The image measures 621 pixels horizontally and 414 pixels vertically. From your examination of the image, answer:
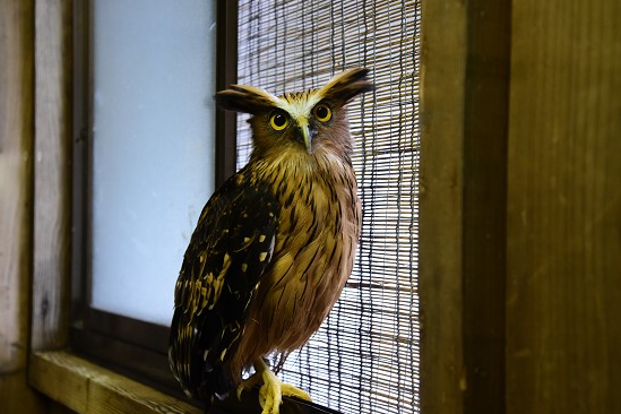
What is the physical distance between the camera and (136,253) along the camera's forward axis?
1.80m

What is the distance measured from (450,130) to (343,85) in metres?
0.38

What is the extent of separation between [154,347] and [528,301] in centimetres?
117

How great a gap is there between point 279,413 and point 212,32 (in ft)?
2.75

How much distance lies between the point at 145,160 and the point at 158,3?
40 cm

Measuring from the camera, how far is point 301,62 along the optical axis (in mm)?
1226

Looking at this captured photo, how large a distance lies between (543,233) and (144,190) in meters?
1.34

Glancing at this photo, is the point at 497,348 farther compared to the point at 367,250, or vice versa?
the point at 367,250

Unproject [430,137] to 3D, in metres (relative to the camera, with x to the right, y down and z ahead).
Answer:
(0.12, -0.07, 0.69)

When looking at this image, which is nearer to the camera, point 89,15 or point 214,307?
point 214,307

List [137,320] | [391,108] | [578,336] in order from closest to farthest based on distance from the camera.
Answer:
[578,336] → [391,108] → [137,320]

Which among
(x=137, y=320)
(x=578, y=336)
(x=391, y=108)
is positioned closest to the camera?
(x=578, y=336)

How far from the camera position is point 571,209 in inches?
23.2

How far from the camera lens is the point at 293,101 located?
1041 mm

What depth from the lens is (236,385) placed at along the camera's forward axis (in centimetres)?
117

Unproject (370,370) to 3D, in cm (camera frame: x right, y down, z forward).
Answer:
(9, 26, 105)

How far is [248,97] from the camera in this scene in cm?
108

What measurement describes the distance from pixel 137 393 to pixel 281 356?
0.46 m

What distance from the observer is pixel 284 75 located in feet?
4.17

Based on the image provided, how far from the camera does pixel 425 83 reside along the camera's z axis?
694 millimetres

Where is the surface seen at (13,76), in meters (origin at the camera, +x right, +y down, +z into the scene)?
(-0.85, -0.37, 1.88)

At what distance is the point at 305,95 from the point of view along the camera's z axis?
104 centimetres
